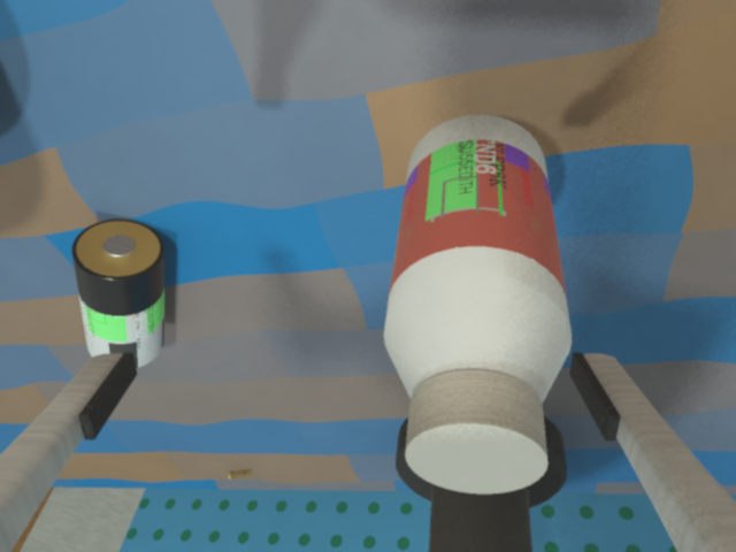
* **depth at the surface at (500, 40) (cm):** 17
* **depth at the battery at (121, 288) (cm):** 22
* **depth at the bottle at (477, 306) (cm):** 13
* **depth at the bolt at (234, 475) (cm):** 38
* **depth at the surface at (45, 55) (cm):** 19
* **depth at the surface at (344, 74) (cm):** 18
